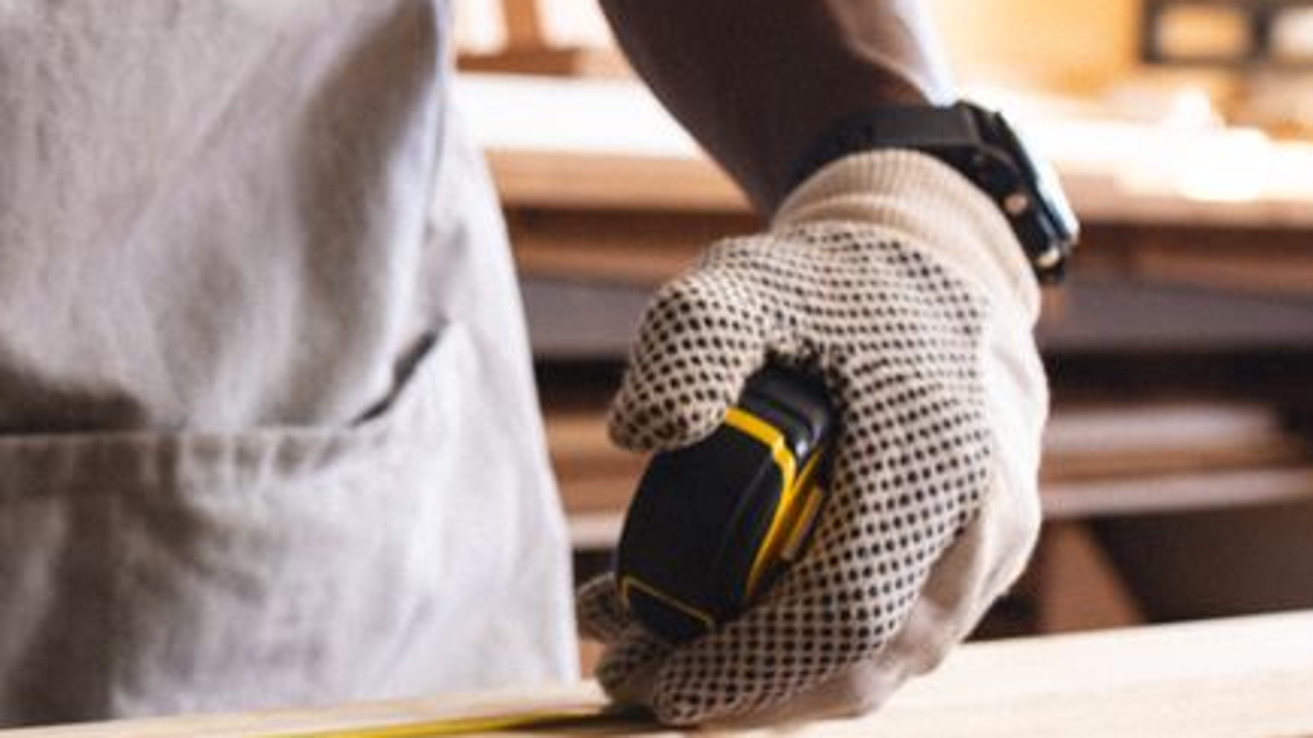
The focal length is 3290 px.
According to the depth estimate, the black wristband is 84.8 cm from the camera.
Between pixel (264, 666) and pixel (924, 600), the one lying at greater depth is pixel (264, 666).
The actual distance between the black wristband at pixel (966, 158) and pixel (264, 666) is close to 25.0 cm.
